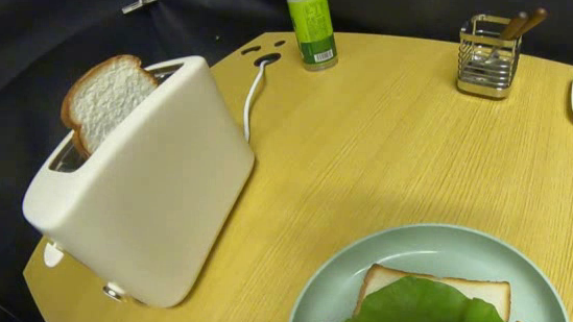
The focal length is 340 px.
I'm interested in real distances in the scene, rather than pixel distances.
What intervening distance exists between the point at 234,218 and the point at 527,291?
291mm

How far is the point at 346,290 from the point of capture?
24.4 centimetres

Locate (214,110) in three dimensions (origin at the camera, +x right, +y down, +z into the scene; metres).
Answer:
(-0.074, -0.056, 0.332)

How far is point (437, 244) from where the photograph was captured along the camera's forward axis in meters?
0.242

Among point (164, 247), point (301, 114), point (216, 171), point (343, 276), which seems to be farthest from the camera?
point (301, 114)

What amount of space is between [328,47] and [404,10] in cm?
20.7

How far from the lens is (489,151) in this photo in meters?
0.327

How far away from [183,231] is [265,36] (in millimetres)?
727

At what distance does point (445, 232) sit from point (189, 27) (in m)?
0.993

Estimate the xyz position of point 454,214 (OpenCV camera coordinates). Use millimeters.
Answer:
(151, 55, 279)

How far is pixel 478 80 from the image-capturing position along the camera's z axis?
40.0 centimetres

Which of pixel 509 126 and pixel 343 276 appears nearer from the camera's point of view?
pixel 343 276

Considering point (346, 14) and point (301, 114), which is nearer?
point (301, 114)

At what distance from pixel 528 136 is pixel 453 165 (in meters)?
0.113

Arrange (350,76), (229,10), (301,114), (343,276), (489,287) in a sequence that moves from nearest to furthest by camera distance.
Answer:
(489,287), (343,276), (301,114), (350,76), (229,10)

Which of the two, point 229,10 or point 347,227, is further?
point 229,10

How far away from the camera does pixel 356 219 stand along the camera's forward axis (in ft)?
1.018

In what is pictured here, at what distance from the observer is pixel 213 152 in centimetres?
33.7

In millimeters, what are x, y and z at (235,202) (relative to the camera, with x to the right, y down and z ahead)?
(-59, 50, 381)

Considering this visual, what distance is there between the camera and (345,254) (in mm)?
249

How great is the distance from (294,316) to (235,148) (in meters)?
0.210

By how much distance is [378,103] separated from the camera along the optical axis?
45.6 centimetres

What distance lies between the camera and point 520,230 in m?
0.241
